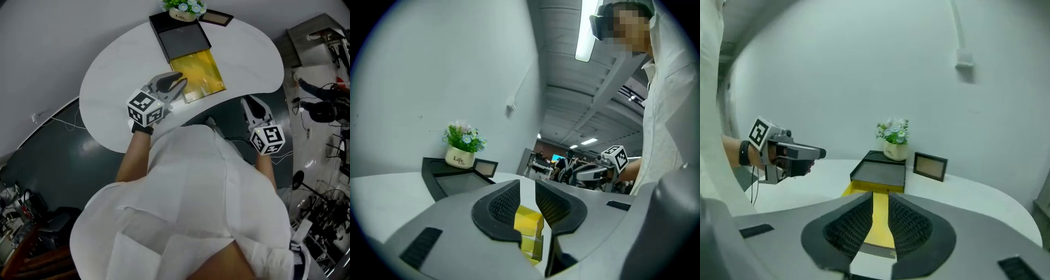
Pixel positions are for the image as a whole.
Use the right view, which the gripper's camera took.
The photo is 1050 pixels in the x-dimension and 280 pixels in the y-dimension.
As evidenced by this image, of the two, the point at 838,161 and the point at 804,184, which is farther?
the point at 838,161

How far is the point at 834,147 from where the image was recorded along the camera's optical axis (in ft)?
2.511

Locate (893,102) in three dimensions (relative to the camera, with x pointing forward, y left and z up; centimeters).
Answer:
(58.6, -9.6, 19.8)

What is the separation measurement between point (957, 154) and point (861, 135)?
1.862 feet

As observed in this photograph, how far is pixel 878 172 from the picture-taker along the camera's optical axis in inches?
18.02

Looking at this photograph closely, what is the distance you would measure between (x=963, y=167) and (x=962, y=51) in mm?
627

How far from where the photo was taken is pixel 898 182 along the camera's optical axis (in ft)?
1.284

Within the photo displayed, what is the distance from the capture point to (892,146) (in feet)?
1.683

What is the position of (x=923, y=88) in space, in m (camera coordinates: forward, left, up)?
(0.525, -0.242, 0.260)

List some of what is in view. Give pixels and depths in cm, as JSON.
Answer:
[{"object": "drawer", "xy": [880, 219], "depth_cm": 31.2}]

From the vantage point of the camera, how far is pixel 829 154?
0.797 m

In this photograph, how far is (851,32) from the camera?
21.15 inches

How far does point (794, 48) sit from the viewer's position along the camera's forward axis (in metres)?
0.663

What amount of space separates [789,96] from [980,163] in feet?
4.619

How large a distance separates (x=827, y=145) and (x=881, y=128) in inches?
16.98

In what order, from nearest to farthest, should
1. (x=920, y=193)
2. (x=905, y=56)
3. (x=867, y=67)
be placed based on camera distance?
(x=920, y=193) → (x=905, y=56) → (x=867, y=67)

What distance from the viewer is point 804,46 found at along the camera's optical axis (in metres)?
0.638

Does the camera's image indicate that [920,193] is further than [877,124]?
No
